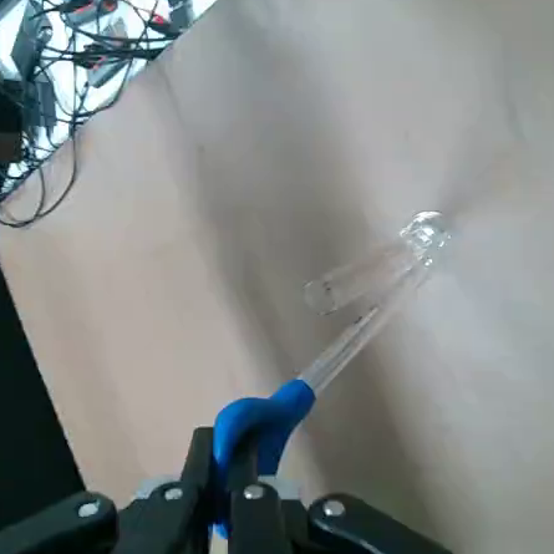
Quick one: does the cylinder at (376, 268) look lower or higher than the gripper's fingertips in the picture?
Higher
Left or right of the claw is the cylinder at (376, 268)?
Right
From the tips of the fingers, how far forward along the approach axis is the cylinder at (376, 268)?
30.2 cm
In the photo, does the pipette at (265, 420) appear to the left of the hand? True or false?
False
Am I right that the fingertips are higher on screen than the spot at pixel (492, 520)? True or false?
True
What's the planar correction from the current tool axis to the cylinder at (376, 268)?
12.2 cm right; 3.3 cm up
